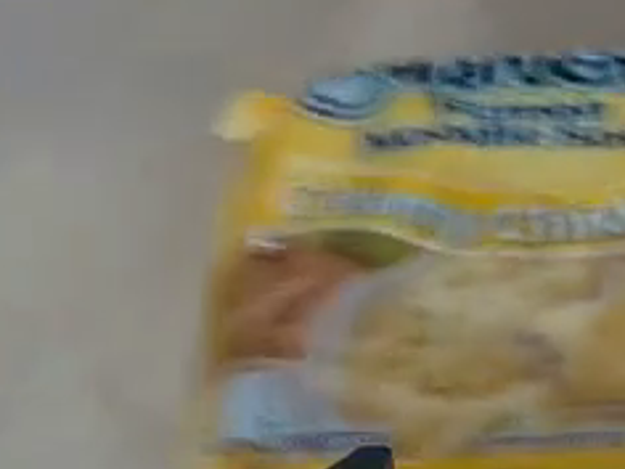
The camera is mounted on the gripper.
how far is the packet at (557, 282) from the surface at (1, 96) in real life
7.0 inches.
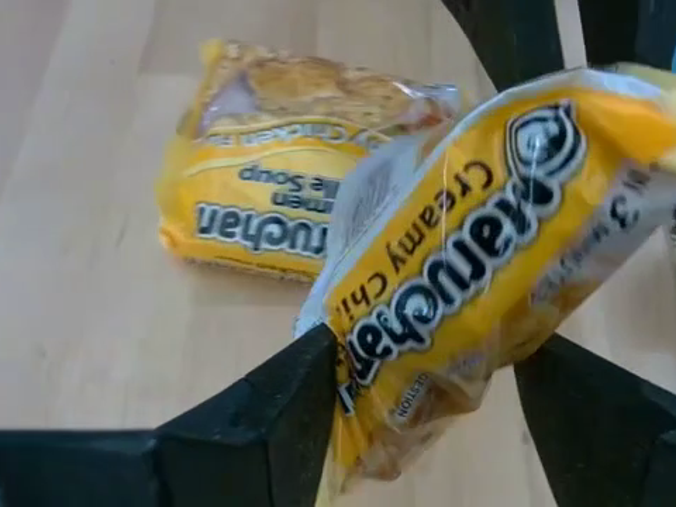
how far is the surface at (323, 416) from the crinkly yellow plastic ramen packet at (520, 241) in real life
1.9 inches.
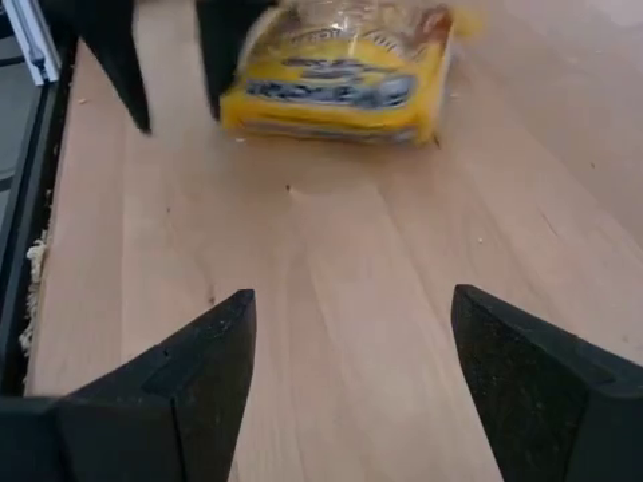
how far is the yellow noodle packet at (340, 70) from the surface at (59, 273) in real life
7.7 inches.
